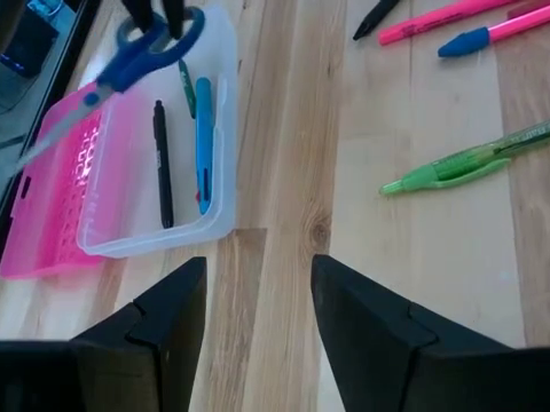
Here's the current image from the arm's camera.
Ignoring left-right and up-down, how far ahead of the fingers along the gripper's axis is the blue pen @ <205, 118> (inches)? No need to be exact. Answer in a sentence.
Projected onto the approach axis, the distance from the fingertips to the blue pen @ <205, 118> comes to 9 inches.
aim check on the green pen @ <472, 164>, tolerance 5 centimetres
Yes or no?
No.
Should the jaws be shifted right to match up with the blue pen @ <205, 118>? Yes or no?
No.
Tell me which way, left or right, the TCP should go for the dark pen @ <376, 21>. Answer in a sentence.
Aligning the TCP with the dark pen @ <376, 21> requires a shift to the right.
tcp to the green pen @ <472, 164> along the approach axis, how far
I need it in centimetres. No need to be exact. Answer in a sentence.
Only counting the approach direction, the green pen @ <472, 164> is forward of the fingertip plane by 9 centimetres.
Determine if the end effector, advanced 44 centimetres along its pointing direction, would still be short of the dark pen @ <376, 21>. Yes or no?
No.
